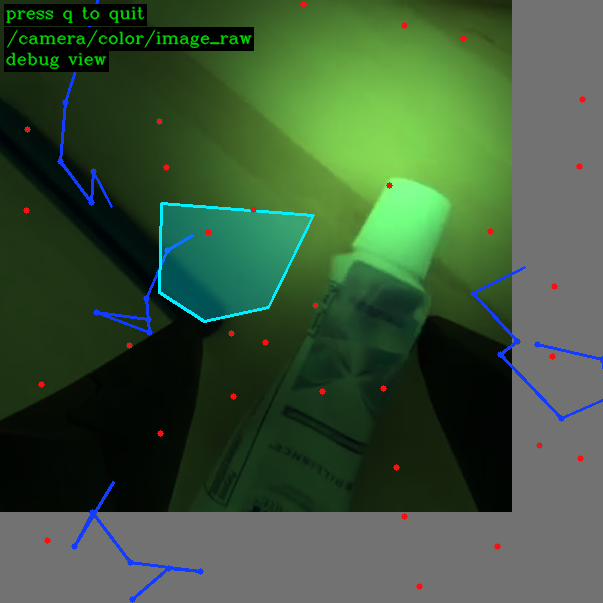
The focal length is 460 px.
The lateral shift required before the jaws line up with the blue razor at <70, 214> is 63 mm to the left.
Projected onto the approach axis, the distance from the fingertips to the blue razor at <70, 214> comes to 21 mm.
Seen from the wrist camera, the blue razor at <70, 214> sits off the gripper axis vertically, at 25 mm up.
